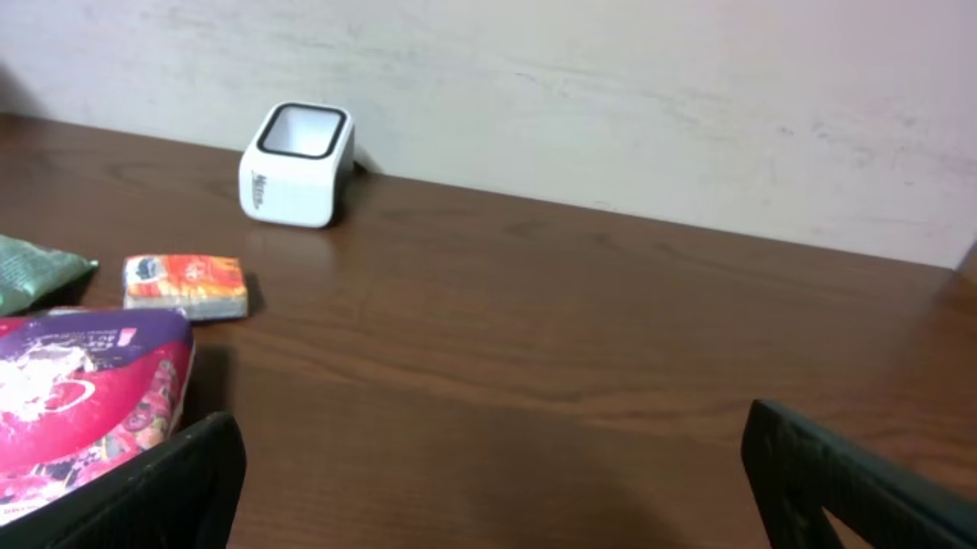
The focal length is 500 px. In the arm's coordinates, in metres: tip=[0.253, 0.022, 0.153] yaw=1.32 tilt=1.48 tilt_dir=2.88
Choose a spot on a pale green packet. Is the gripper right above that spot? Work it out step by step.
Pale green packet: pixel (38, 269)
Going straight down, the gripper lands: below the image
Offset right in the image ≈ -0.281 m
Offset up in the image ≈ 0.215 m
Image right, in the arm's axes = (cos(yaw), sin(yaw)) = (cos(1.32), sin(1.32)) = (0.248, 0.969)
Image up, in the arm's axes = (-sin(yaw), cos(yaw)) = (-0.969, 0.248)
Move = offset right · image right + offset up · image up = -0.281 · (0.248, 0.969) + 0.215 · (-0.969, 0.248) = (-0.278, -0.219) m
New position = tip + move = (0.253, 0.022) + (-0.278, -0.219) = (-0.025, -0.197) m
Distance to move = √((-0.278)² + (-0.219)²) = 0.354 m
Lined up (within 0.02 m)? 0.354 ≥ 0.02, so no
